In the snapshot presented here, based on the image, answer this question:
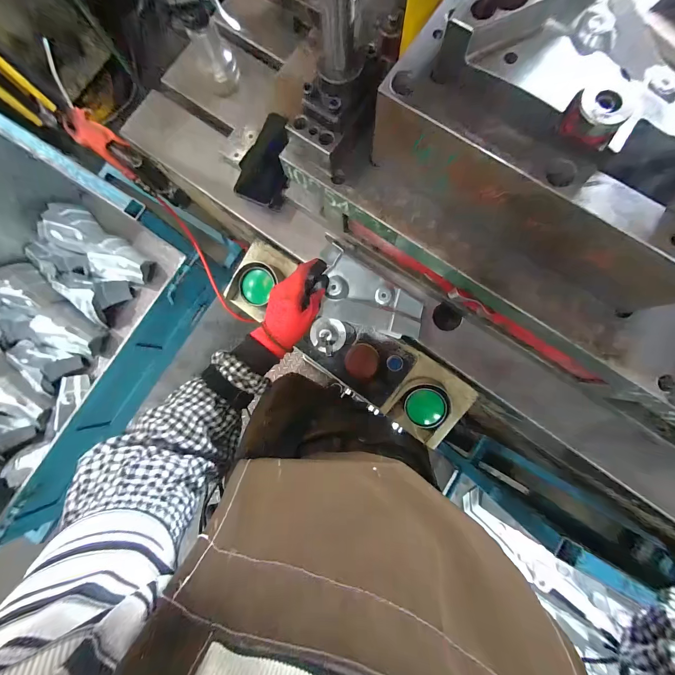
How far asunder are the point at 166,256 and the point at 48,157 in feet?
1.231

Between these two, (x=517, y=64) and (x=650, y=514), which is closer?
(x=517, y=64)

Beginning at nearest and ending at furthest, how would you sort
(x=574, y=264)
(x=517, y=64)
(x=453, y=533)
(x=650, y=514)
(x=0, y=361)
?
(x=453, y=533) < (x=517, y=64) < (x=574, y=264) < (x=650, y=514) < (x=0, y=361)

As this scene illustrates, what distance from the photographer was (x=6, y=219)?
3.237 feet

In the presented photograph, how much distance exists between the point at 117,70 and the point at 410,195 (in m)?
2.481

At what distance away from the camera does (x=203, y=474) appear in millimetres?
309

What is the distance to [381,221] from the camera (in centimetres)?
38.8

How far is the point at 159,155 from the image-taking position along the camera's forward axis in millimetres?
598

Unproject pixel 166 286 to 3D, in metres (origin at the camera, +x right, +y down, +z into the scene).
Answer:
(-0.476, -0.142, 0.795)

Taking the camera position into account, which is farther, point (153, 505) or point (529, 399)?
point (529, 399)

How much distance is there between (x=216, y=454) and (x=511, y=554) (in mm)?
888

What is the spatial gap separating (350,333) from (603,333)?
35.4 centimetres

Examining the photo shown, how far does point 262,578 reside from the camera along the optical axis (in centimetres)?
16.0

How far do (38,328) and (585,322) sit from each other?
1.431 m

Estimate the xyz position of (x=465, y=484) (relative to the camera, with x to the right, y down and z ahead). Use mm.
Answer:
(392, 449, 871)

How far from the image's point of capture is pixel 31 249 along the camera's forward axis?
0.981m

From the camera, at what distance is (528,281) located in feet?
1.185

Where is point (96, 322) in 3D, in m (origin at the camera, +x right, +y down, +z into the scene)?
(-0.795, -0.048, 0.940)

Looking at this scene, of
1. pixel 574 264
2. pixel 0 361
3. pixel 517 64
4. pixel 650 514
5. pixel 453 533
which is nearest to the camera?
pixel 453 533

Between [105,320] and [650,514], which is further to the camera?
[105,320]

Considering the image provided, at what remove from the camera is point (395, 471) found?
25.2 centimetres

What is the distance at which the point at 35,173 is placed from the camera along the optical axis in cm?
97.0

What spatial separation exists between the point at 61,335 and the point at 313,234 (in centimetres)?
100.9
